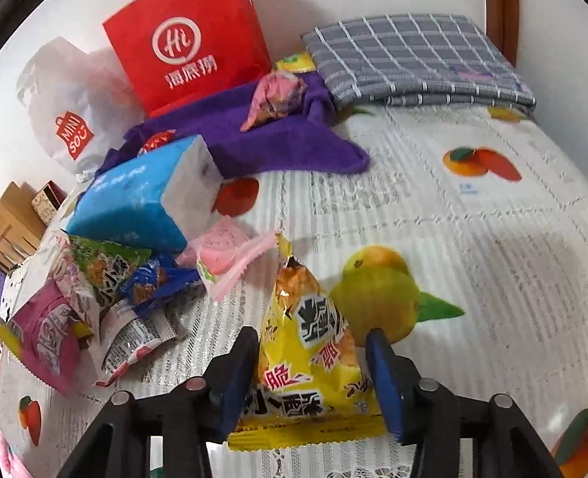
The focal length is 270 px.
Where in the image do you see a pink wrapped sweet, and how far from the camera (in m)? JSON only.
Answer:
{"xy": [225, 253], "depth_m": 0.145}

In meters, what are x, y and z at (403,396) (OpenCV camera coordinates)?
(0.032, 0.046, 0.064)

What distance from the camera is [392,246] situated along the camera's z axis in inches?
6.20

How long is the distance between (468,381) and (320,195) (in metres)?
0.16

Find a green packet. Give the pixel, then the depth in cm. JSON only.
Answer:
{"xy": [100, 262], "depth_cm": 16.9}

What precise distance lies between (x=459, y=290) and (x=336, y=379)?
91 millimetres

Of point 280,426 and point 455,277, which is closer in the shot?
point 280,426

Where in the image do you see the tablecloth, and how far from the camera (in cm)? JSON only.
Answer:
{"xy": [500, 240], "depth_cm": 13.8}

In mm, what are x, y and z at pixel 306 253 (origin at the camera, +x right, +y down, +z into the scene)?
(8, 10, 171)

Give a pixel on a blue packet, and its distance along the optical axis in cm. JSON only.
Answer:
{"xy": [152, 280], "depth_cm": 16.1}

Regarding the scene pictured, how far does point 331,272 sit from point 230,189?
13.2 cm

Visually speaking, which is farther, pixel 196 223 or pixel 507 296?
pixel 196 223

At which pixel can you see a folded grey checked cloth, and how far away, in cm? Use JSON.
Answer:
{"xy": [414, 56], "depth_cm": 30.3}

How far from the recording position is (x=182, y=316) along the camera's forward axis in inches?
6.37

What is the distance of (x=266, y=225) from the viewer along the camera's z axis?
196 millimetres

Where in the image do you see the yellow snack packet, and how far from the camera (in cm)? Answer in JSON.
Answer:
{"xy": [306, 360], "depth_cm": 8.4}

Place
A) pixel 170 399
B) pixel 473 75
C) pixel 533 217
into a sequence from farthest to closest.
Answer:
pixel 473 75 → pixel 533 217 → pixel 170 399

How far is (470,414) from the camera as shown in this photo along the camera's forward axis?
0.05 meters

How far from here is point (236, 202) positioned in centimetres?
22.3

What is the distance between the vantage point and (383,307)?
0.13m

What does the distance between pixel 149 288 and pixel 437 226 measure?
0.20 metres

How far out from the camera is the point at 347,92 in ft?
0.89

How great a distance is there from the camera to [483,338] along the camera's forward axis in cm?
10.5
